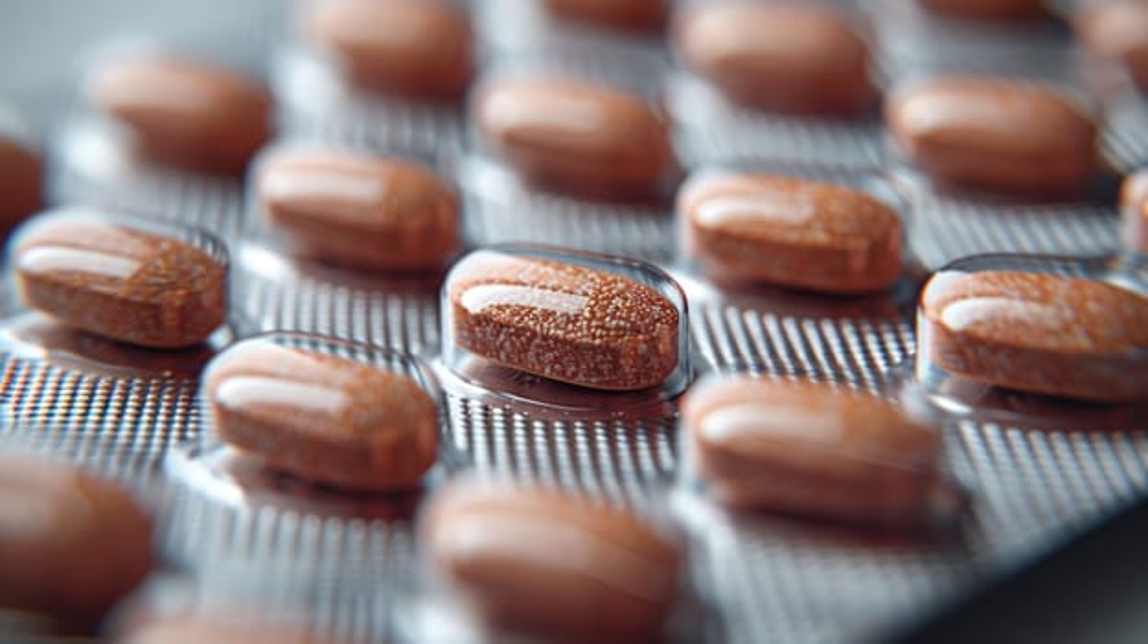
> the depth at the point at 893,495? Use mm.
146
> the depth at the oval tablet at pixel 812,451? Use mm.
145
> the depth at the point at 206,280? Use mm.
167
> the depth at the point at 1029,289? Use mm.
161
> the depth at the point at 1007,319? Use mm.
159
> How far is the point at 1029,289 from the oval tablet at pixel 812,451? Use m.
0.025
